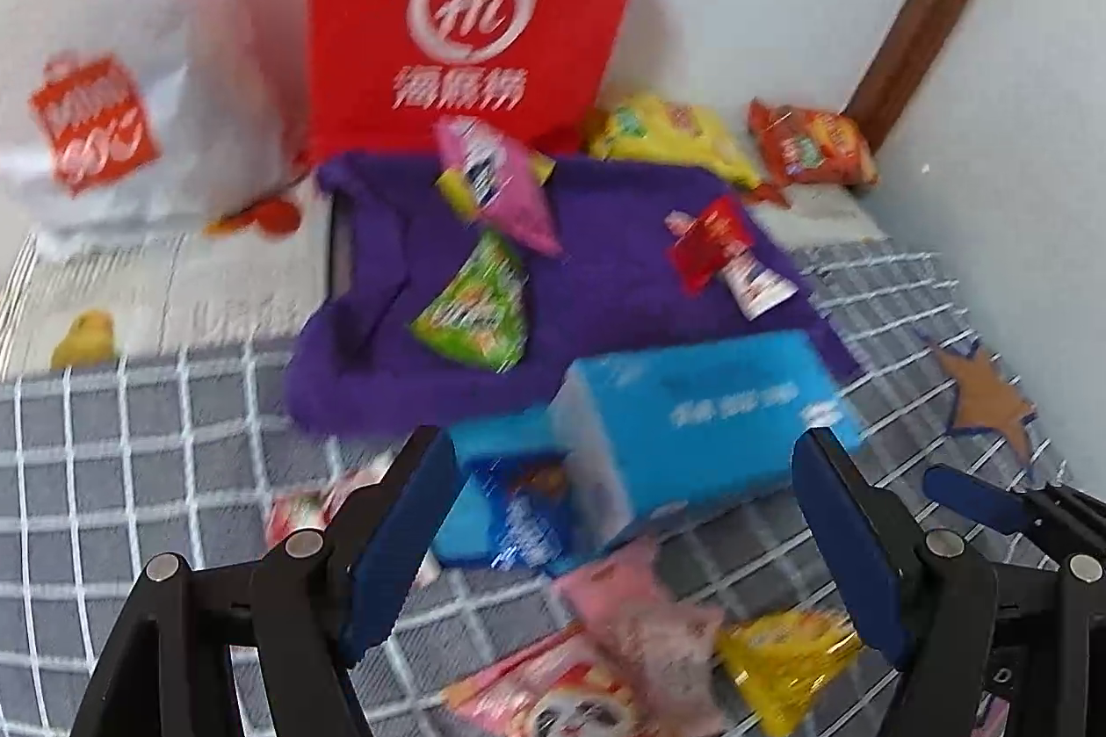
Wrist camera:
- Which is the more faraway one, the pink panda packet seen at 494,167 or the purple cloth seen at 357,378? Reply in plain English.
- Of the pink panda packet seen at 494,167 and the purple cloth seen at 357,378, the one with the larger depth is the pink panda packet.
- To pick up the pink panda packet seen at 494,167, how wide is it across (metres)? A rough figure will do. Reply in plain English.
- For the pink panda packet seen at 494,167, the width is 0.05 metres.
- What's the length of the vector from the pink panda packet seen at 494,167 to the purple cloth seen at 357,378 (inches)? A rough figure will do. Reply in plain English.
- The distance separating the pink panda packet seen at 494,167 and the purple cloth seen at 357,378 is roughly 7 inches.
